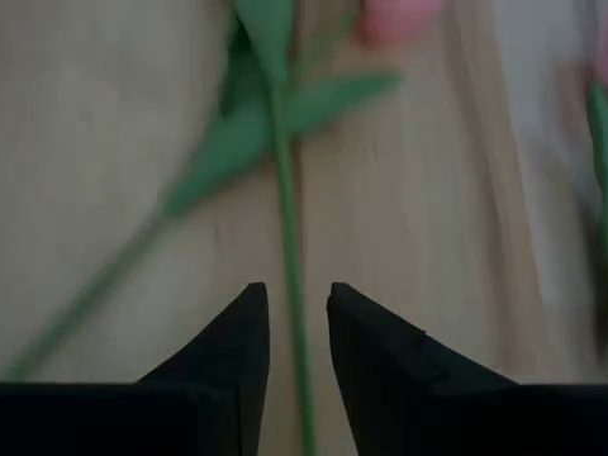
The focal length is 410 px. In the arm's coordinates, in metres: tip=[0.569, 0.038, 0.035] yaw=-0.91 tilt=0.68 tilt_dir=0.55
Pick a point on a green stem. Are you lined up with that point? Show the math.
Green stem: pixel (276, 100)
Where the gripper would land if lowered straight down: (284, 312)
Offset right in the picture ≈ -0.004 m
Offset up in the picture ≈ 0.073 m
Picture right, in the arm's axes = (cos(yaw), sin(yaw)) = (cos(-0.91), sin(-0.91)) = (0.614, -0.790)
Picture up, in the arm's axes = (-sin(yaw), cos(yaw)) = (0.790, 0.614)
Move = offset right × picture right + offset up × picture up = -0.004 × (0.614, -0.790) + 0.073 × (0.790, 0.614) = (0.055, 0.048) m
Target = tip + move = (0.569, 0.038) + (0.055, 0.048) = (0.624, 0.086) m
Distance to move = √(0.055² + 0.048²) = 0.073 m
Lined up (within 0.02 m)? 0.073 ≥ 0.02, so no
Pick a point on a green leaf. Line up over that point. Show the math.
Green leaf: pixel (234, 150)
Where the gripper would land if lowered straight down: (284, 312)
Offset right in the picture ≈ -0.018 m
Offset up in the picture ≈ 0.055 m
Picture right, in the arm's axes = (cos(yaw), sin(yaw)) = (cos(-0.91), sin(-0.91)) = (0.614, -0.790)
Picture up, in the arm's axes = (-sin(yaw), cos(yaw)) = (0.790, 0.614)
Move = offset right × picture right + offset up × picture up = -0.018 × (0.614, -0.790) + 0.055 × (0.790, 0.614) = (0.032, 0.048) m
Target = tip + move = (0.569, 0.038) + (0.032, 0.048) = (0.601, 0.086) m
Distance to move = √(0.032² + 0.048²) = 0.058 m
Lined up to begin with (within 0.02 m)? 0.058 ≥ 0.02, so no
